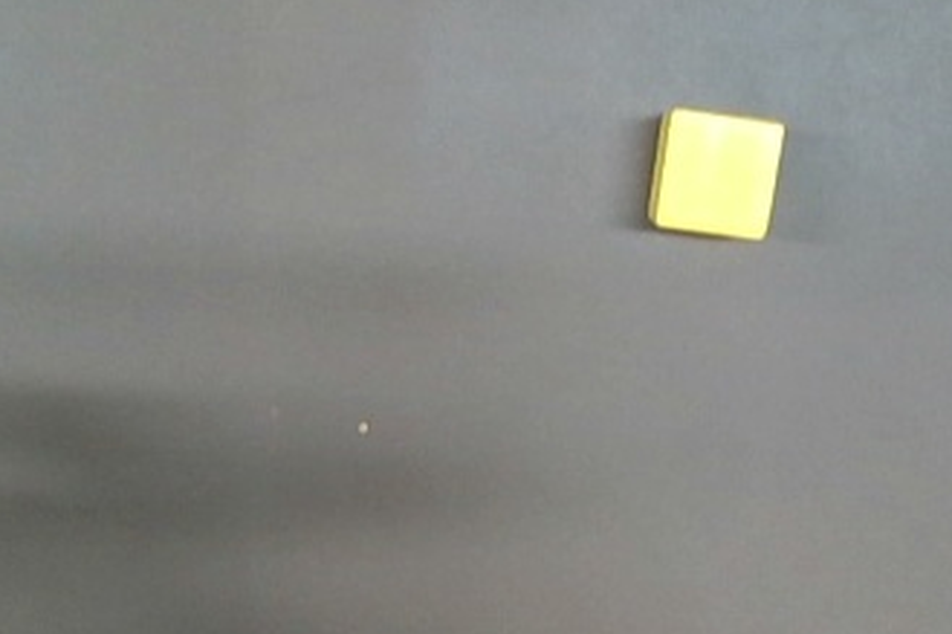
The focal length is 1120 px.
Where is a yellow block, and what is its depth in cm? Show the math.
Pixel: (713, 172)
Endpoints: (658, 166), (773, 182)
Size in the image = sqrt((773 - 658)^2 + (182 - 166)^2) = 116 px
True size: about 5.0 cm
Depth = focal length * true size / size in the image = 1120 * 5.0 / 116 = 48.3 cm
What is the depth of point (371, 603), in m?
0.583
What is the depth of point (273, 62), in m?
0.517
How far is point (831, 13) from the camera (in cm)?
50.7
